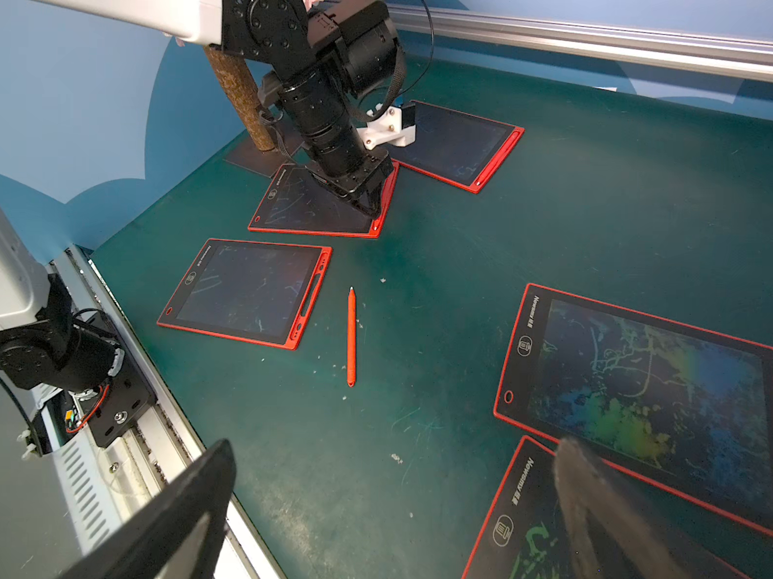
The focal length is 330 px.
Query: Guess how far the stylus at <352, 298> is from the lens. [mm]
Result: Approx. 418 mm
Query: Left/right offset of the stylus at <352, 298> with respect to the end effector, in mm?
Result: 47 mm to the left
